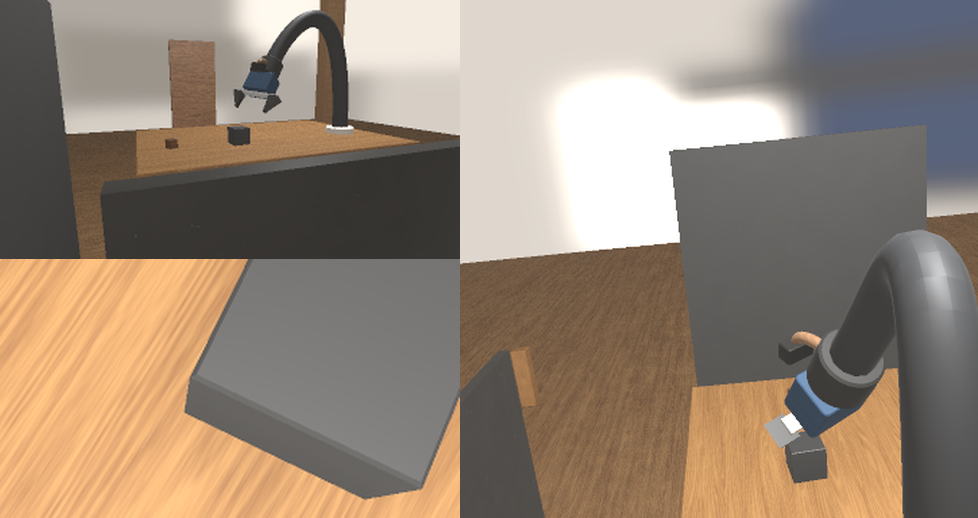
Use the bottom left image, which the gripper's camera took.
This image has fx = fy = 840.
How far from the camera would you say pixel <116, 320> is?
Close to 8.0 inches.
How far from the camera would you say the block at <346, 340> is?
Close to 6.2 inches.
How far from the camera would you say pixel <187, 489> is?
Close to 7.8 inches.
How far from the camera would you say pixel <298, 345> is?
Close to 6.2 inches.
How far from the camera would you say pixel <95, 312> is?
Close to 8.0 inches.
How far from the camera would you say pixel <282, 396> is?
Close to 6.1 inches.
